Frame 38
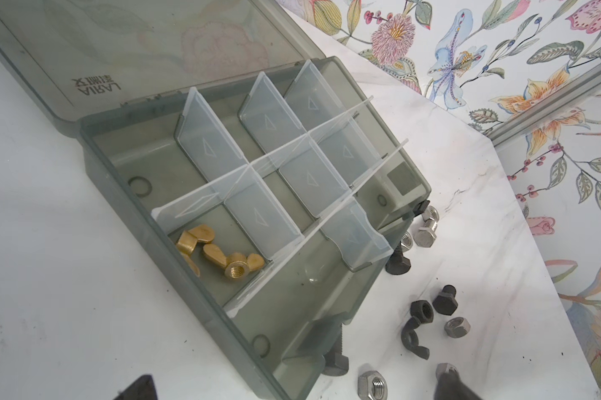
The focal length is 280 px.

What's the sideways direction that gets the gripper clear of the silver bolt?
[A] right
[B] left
B
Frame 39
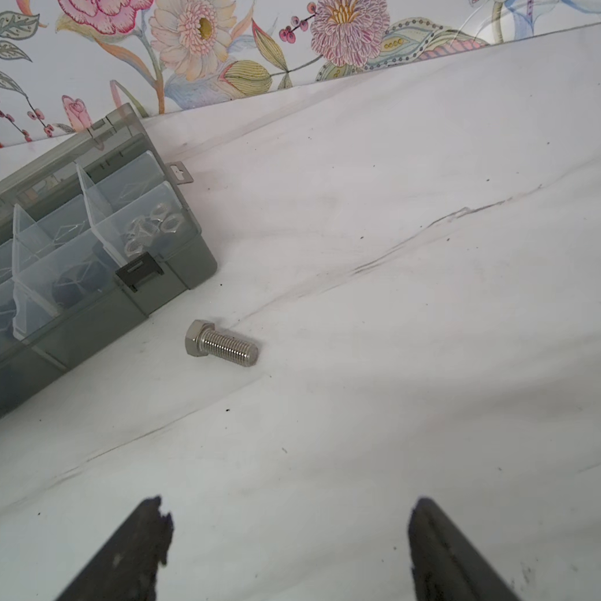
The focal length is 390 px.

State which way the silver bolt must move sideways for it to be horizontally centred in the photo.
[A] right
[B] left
A
